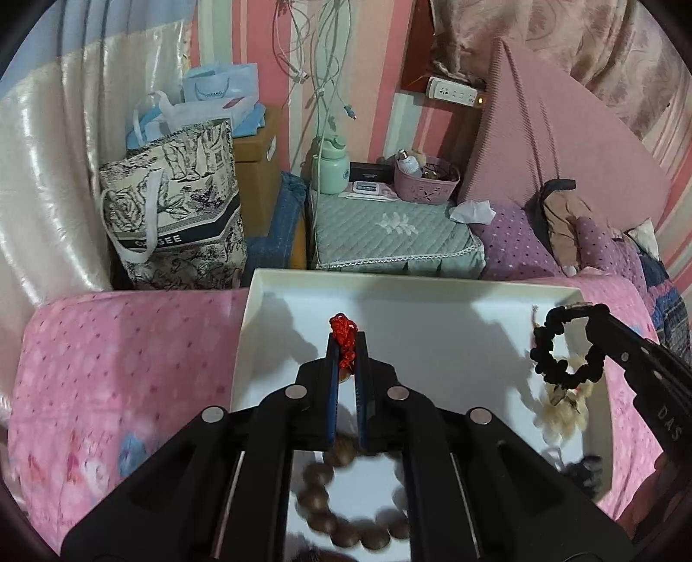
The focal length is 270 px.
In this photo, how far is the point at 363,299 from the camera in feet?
0.691

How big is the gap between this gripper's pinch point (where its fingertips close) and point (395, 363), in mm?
76

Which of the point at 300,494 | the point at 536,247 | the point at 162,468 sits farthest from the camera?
the point at 536,247

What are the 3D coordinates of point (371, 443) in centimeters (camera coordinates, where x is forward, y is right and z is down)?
(6.1, 0.7, 4.4)

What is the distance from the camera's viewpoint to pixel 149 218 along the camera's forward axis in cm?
29.8

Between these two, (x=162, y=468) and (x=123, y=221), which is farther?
(x=123, y=221)

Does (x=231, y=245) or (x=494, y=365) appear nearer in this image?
(x=494, y=365)

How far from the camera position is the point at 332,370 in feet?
0.283

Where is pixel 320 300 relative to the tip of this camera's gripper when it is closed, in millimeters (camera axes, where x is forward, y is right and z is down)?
(76, -19, -16)

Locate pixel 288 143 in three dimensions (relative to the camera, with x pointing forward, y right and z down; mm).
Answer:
(711, -169, -390)

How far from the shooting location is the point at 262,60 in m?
0.491

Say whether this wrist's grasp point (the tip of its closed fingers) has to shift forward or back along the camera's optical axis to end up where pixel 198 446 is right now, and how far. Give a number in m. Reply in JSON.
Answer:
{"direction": "back", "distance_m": 0.083}

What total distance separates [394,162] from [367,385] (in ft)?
2.571

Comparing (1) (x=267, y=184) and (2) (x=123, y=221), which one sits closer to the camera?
(2) (x=123, y=221)

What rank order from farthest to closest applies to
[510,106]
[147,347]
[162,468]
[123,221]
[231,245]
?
[510,106] → [231,245] → [123,221] → [147,347] → [162,468]

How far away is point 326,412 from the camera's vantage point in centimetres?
6.8

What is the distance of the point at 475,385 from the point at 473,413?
0.147 m

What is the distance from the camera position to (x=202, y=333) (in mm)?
180

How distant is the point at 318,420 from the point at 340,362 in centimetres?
3.9

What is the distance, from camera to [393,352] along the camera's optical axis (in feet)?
0.635

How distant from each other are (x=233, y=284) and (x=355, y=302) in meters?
0.355

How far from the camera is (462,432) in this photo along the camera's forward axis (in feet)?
0.199

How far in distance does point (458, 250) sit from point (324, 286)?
1.916 feet

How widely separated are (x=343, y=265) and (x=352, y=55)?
1.785ft

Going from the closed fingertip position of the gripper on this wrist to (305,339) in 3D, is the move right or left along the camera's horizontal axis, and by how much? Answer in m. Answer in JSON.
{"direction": "left", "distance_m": 0.029}

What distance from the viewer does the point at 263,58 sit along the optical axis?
1.596ft

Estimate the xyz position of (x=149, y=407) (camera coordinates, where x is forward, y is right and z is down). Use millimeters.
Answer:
(134, -139, 93)
